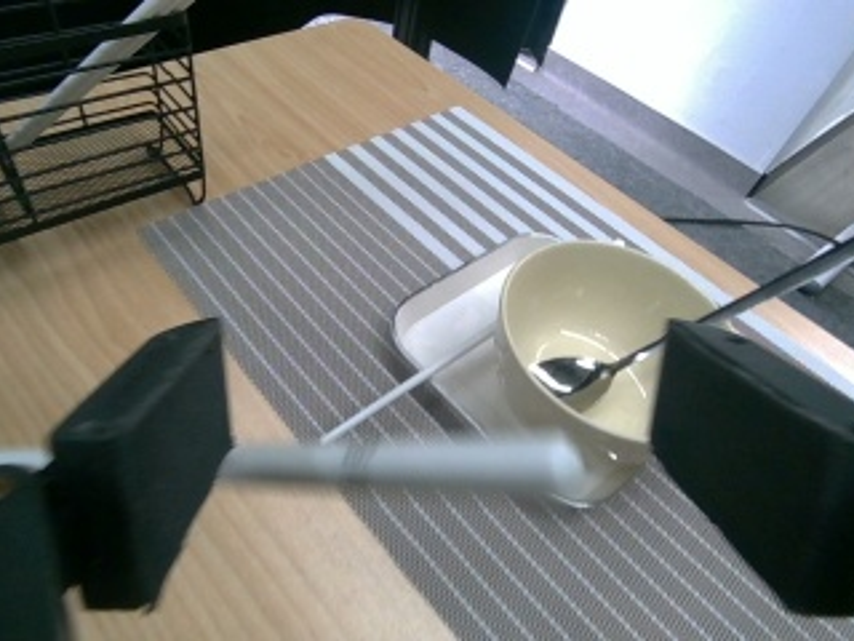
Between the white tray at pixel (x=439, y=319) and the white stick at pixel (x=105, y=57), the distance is 0.231 metres.
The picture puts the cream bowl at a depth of 0.327 metres.
